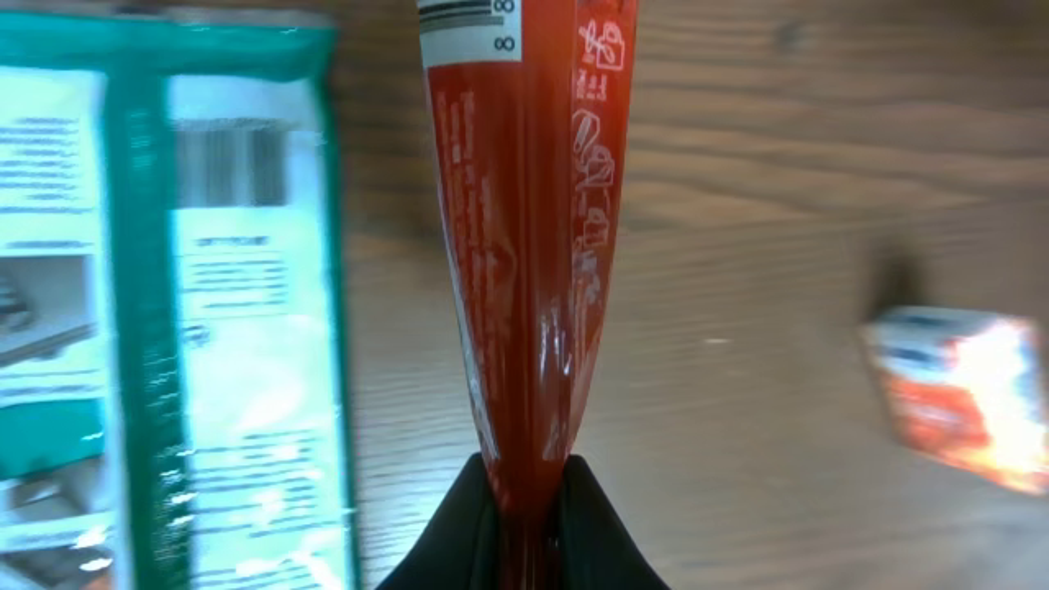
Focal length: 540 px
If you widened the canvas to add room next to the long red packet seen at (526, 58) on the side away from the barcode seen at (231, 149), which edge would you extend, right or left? right
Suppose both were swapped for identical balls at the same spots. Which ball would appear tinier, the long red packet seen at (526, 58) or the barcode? the barcode
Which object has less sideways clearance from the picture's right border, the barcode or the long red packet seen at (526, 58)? the long red packet
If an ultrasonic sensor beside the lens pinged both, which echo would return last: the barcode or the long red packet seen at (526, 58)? the barcode
